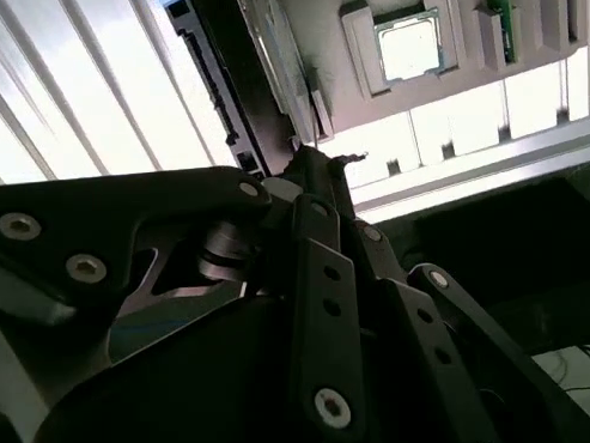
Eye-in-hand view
Query: Not the pixel distance, the real one: how far is the spot at (x=242, y=264) from the spot at (x=32, y=346)? Reply in plain English.
Result: I'd say 5.0 cm.
Query: Report the depth value at the spot at (x=32, y=346). Reply in plain English.
Result: That's 6.9 cm.
Query: Less than 6.1 cm from the camera: is that where the spot at (x=166, y=238) is? True or false?
Result: false
Query: If I'm looking through this camera, how far away is the spot at (x=242, y=264)? Reply in plain English.
Result: That's 11.1 cm.
Query: Find the distance between the spot at (x=476, y=250) and the camera. Reply in plain English.
Result: 119.6 cm, roughly.
Query: What distance is the spot at (x=56, y=25) from the camera at? Reply in plain English.
Result: Somewhere near 28.1 cm.
Query: How far back from the lens is the spot at (x=61, y=126)? Reply in plain English.
Result: Looks like 31.8 cm.
